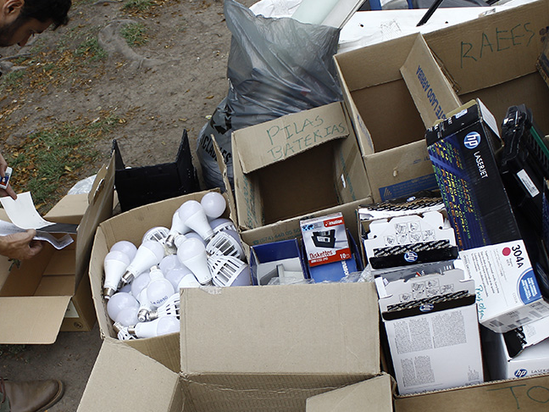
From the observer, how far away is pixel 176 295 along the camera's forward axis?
218 centimetres

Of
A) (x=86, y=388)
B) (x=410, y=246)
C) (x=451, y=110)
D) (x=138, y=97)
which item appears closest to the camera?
(x=86, y=388)

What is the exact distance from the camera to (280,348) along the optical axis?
5.21ft

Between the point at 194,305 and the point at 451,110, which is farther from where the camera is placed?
the point at 451,110

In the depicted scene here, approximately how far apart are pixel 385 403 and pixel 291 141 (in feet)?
4.18

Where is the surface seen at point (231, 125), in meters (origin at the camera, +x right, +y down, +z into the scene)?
(-0.20, -0.37, 2.82)

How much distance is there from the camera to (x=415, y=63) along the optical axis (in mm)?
2465

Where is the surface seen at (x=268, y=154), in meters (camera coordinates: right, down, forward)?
(-0.03, -0.21, 2.51)

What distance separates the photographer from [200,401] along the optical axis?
1730 mm

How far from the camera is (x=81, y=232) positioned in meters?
2.20

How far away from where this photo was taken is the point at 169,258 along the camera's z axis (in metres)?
2.37

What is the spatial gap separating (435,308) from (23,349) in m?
1.74

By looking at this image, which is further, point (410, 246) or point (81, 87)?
point (81, 87)

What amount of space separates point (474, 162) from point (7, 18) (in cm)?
145

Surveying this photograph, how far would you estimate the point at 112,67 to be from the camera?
4.44 metres

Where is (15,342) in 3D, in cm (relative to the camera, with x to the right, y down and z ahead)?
(-100, 53, 225)

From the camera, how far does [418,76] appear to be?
2427 millimetres

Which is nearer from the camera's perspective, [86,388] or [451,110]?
[86,388]

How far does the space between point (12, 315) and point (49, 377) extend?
298mm

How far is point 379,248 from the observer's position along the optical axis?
1.82 metres

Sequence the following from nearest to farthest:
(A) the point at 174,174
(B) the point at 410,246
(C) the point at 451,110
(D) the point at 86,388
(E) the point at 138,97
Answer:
(D) the point at 86,388 → (B) the point at 410,246 → (C) the point at 451,110 → (A) the point at 174,174 → (E) the point at 138,97

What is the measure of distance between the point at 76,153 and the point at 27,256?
151 centimetres

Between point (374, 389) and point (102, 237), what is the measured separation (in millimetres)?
1318
